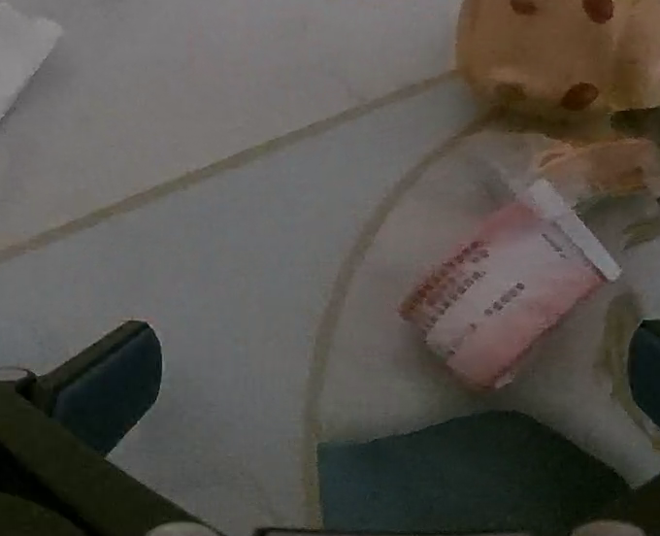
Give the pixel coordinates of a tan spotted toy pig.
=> (575, 42)
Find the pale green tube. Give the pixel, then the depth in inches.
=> No pale green tube in this image.
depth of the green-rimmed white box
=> No green-rimmed white box visible.
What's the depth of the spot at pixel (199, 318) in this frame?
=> 7.0 inches.
